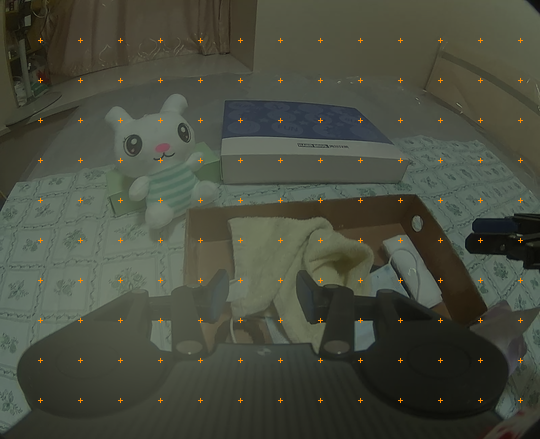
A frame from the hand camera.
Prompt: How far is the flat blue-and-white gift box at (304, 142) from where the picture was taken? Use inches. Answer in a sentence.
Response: That's 17.0 inches.

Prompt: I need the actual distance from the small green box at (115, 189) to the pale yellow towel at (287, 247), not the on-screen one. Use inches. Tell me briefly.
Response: roughly 10.7 inches

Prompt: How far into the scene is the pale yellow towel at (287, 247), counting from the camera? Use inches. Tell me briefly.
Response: Maybe 10.1 inches.

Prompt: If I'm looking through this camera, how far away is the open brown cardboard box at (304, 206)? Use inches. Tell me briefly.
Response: Looks like 12.4 inches.

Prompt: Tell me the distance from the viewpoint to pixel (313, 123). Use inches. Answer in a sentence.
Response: It's about 19.7 inches away.

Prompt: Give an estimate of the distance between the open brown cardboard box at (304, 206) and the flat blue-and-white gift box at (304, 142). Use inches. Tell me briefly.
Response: Somewhere around 6.6 inches.

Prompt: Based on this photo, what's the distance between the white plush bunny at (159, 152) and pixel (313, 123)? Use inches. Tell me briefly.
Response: Just about 13.0 inches.

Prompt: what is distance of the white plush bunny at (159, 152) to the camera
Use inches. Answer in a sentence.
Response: The white plush bunny at (159, 152) sits about 11.8 inches away.

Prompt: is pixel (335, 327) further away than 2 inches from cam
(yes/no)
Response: Yes.

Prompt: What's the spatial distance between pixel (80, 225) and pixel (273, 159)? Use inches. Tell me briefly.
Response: Looks like 13.3 inches.

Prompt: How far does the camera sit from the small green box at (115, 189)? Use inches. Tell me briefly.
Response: About 13.2 inches from the camera.

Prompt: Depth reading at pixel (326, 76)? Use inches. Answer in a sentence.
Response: I'd say 42.4 inches.

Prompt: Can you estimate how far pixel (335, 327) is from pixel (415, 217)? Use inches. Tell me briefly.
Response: Approximately 13.8 inches.

